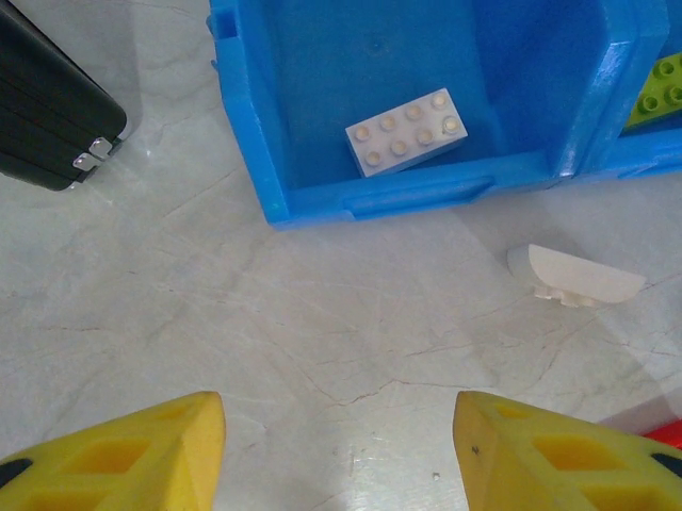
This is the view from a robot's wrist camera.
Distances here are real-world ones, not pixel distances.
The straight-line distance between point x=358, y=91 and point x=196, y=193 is 5 inches.
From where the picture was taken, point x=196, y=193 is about 10 inches away.
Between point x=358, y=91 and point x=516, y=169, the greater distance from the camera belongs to point x=358, y=91.
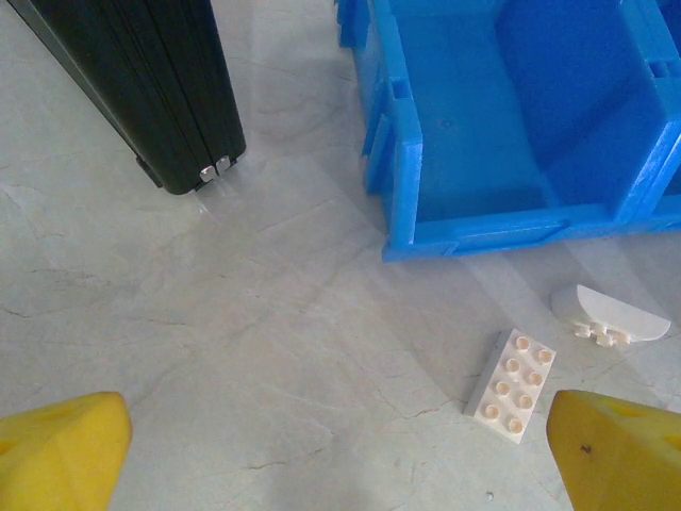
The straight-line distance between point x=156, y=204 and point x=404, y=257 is 7 inches.
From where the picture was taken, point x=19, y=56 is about 13 inches away.
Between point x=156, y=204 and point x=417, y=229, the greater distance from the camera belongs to point x=156, y=204.
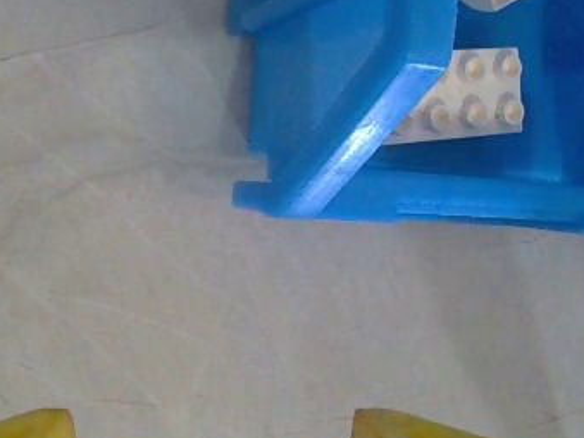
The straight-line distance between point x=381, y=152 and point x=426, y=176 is 2 inches.
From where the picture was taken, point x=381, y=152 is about 10 inches away.
